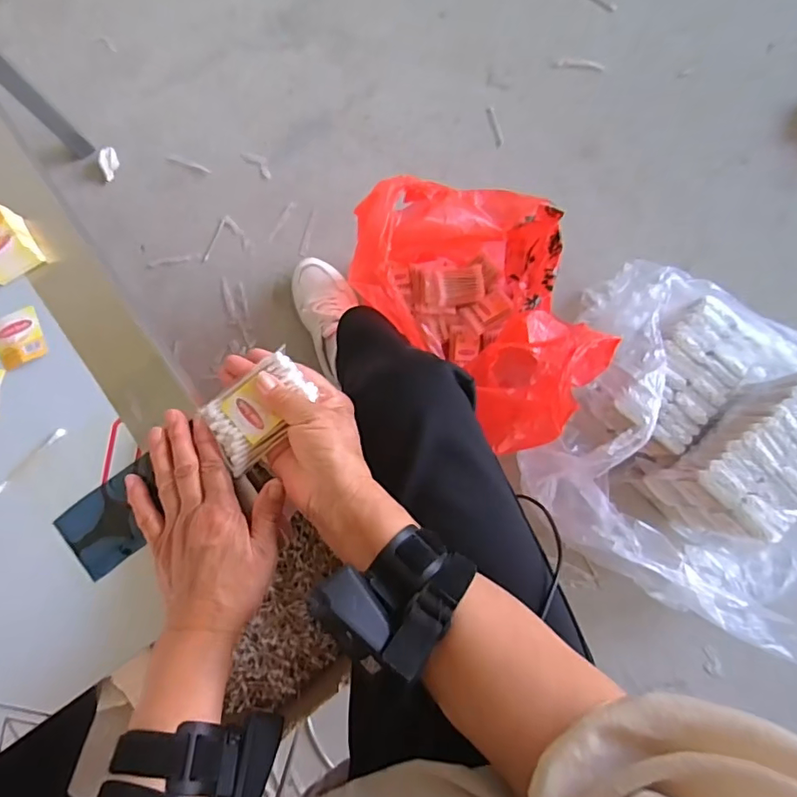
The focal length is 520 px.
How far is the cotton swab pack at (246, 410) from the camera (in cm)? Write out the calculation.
Opposite edges: (222, 455), (313, 383)
True span ≈ 8.9 cm
Apparent span = √((313 − 222)² + (455 − 383)²) = 116 px
Depth = focal length × true span ÷ apparent span = 520 × 8.9 ÷ 116 = 39.9 cm
